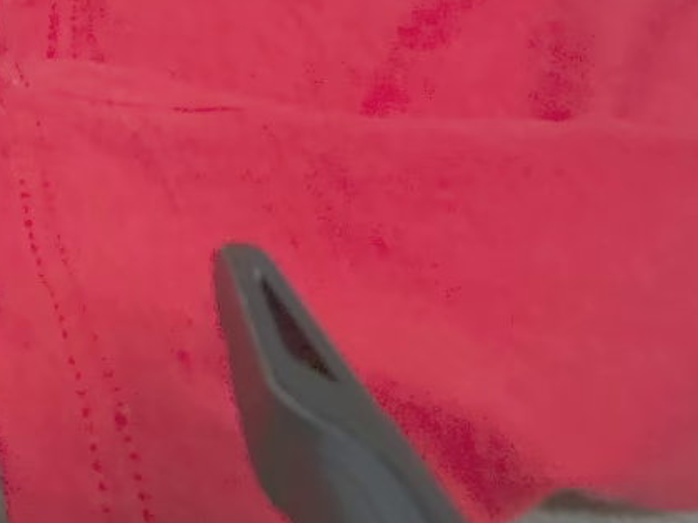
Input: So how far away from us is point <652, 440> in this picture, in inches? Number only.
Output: 6.5
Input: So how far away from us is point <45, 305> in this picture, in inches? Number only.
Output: 4.9
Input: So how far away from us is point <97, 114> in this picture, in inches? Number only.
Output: 5.6
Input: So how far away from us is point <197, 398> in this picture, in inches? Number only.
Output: 5.1
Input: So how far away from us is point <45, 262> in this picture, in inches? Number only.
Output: 5.0
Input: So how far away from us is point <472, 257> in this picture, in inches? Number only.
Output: 6.5
